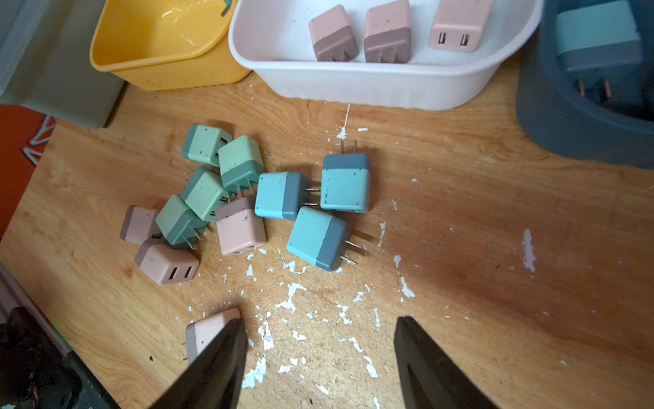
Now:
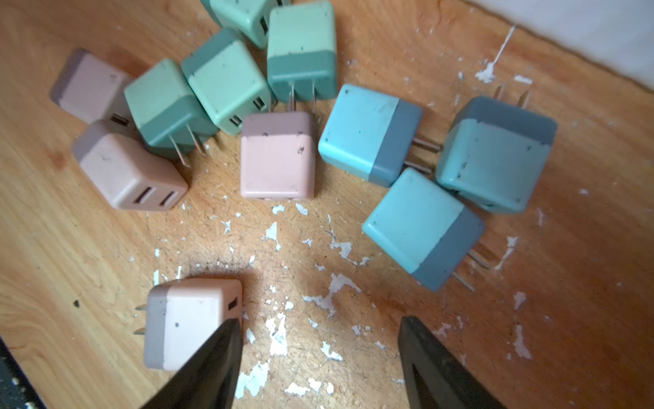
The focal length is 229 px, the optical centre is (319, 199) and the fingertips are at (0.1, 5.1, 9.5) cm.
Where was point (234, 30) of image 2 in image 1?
[204, 166]
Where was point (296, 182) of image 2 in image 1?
[247, 236]
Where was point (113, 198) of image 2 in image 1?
[158, 280]
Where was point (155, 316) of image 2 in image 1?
[190, 342]
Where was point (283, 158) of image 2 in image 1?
[238, 226]
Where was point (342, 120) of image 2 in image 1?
[262, 194]
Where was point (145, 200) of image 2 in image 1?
[175, 276]
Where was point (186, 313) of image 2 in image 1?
[206, 333]
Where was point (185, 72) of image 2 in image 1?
[183, 198]
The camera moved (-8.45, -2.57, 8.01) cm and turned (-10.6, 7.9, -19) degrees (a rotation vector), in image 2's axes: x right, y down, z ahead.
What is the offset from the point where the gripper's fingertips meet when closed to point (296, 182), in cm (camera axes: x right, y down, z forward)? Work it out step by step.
Same point in image 1: (247, 236)
Lens distortion: small
Corrected for the turn = (247, 236) rotated by (10.6, -7.9, 19) degrees = (210, 163)
Shift in x = 210 - 296 = -86 px
Pixels from centre = 210 - 319 = -109 px
Depth = (focal length * move right - pixels from centre * move ahead) / shift = (229 * (-8.45) - (-109) * 8.01) / (-86) = (-1935.05 - (-873.09)) / (-86) = -1061.96 / (-86) = 12.3 cm
Right of the camera = (x - centre x) * depth / focal length = (296 - 319) * 12.3 / 229 = -1.2 cm
Down from the camera = (y - centre y) * depth / focal length = (182 - 199) * 12.3 / 229 = -0.9 cm
Offset = (right, down, depth) - fingertips = (-1.2, -0.9, 12.3) - (0.1, 5.1, 9.5) = (-1.3, -6.0, 2.8) cm
Between the fingers? no
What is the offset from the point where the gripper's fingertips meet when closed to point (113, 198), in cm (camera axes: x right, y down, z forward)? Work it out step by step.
Same point in image 1: (158, 280)
Lens distortion: small, but non-square pixels can throw off triangulation
Estimated depth ~ 12.2 cm
Right of the camera = (x - centre x) * depth / focal length = (113 - 319) * 12.2 / 229 = -11.0 cm
Down from the camera = (y - centre y) * depth / focal length = (198 - 199) * 12.2 / 229 = -0.1 cm
Offset = (right, down, depth) - fingertips = (-11.0, -0.1, 12.2) - (0.1, 5.1, 9.5) = (-11.1, -5.2, 2.7) cm
Between the fingers? no
